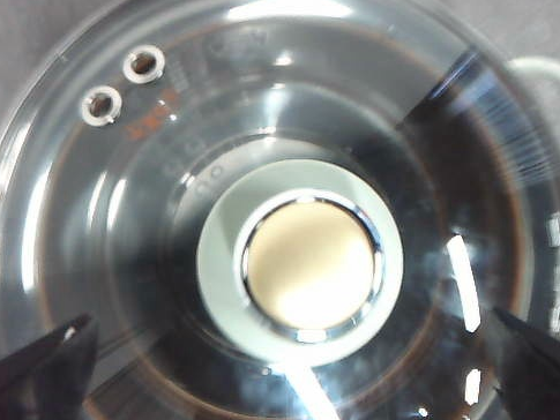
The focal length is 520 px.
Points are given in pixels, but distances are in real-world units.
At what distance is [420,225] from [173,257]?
14.7 cm

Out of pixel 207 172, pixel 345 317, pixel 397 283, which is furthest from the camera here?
pixel 207 172

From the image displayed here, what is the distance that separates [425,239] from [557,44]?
18.4 centimetres

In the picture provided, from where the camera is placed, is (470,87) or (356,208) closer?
(356,208)

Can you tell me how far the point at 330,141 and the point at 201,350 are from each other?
142mm

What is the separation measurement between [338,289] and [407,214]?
0.172 m

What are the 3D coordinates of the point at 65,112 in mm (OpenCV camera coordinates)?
(-84, -38, 209)

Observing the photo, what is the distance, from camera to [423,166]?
0.303m

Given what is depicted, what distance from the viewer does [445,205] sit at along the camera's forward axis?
295 mm

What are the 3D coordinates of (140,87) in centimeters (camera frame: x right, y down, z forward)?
(-5.6, -4.9, 21.2)

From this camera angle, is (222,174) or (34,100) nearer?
(34,100)

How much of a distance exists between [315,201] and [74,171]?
119mm

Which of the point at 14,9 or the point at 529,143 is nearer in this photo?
the point at 529,143

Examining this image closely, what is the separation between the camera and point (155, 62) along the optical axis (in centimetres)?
20.7

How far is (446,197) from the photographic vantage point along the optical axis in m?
0.293

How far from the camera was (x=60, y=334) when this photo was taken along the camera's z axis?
11.1cm

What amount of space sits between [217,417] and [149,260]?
0.302ft

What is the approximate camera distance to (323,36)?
23.4cm

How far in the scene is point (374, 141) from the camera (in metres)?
0.311

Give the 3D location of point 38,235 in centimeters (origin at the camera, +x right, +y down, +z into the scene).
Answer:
(-9.7, 1.0, 21.7)

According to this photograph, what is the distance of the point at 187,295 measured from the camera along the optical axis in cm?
30.5

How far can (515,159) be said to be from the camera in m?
0.231

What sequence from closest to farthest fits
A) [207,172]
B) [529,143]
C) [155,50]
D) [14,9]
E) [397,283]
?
[397,283], [155,50], [529,143], [207,172], [14,9]
